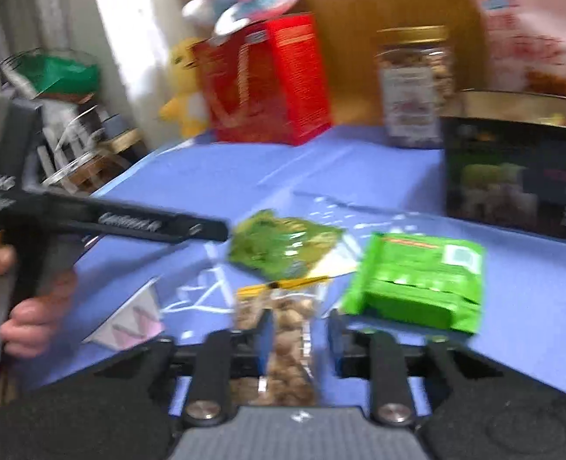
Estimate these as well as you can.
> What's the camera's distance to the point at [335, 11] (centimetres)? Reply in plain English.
The point at [335, 11] is at a depth of 42.3 centimetres.
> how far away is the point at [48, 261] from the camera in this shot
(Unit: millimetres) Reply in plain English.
The distance between the lens and the point at [48, 261] is 167 millimetres.
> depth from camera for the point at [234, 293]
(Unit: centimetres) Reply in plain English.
The point at [234, 293] has a depth from the camera of 22.8 centimetres.
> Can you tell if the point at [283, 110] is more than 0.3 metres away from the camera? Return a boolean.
true
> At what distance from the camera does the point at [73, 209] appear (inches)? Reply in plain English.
From the viewpoint of this photo, the point at [73, 209] is 5.9 inches away.
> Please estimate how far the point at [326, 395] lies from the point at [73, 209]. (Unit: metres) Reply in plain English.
Measured point to point, the point at [326, 395] and the point at [73, 209] are 0.162 metres apart.
